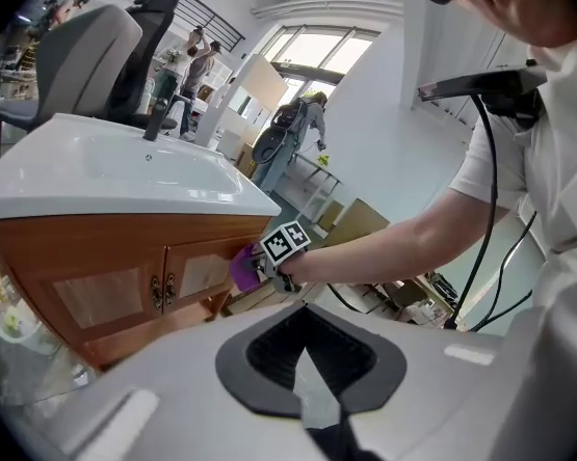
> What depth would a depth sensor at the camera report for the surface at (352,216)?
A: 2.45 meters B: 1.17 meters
A
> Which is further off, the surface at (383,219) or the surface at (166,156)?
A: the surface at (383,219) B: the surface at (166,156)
A
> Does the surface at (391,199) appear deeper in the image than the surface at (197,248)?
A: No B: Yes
B
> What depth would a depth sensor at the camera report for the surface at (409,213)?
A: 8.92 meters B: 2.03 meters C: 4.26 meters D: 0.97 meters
B
